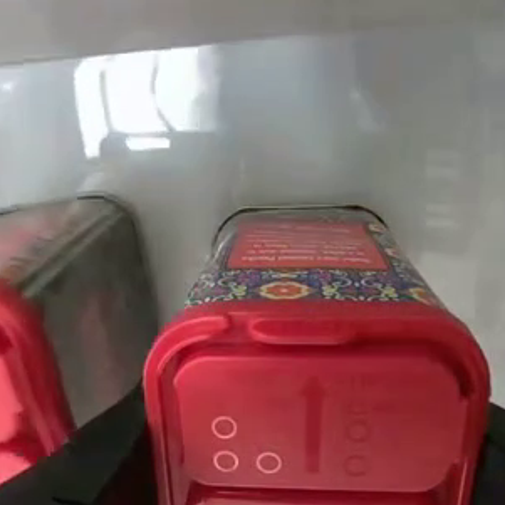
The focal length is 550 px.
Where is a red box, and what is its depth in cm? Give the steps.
Position in the image: (317, 369)
Edge pixels: (148, 406), (485, 406)
Size in pixels = 485 - 148 = 337 px
Actual size ≈ 4.5 cm
Distance = focal length * actual size / size in pixels = 550 * 4.5 / 337 = 7.3 cm
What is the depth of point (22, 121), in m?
0.145
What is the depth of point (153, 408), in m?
0.074
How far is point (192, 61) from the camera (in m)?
0.137
